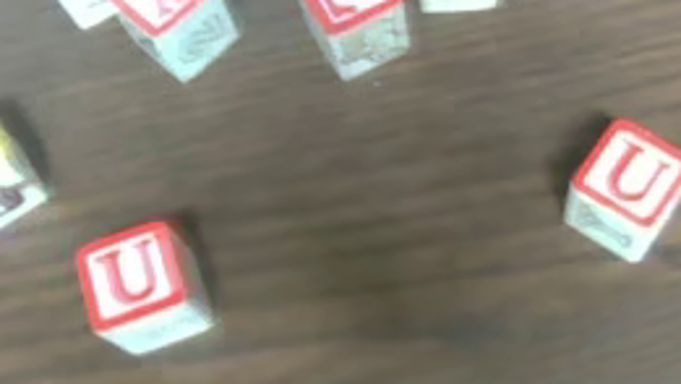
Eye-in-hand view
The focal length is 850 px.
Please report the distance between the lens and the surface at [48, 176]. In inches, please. 13.0 in
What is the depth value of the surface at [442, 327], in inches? 11.1 in
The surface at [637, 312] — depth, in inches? 10.7 in
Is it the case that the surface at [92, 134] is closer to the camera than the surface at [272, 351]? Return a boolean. False
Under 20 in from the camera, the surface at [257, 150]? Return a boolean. True
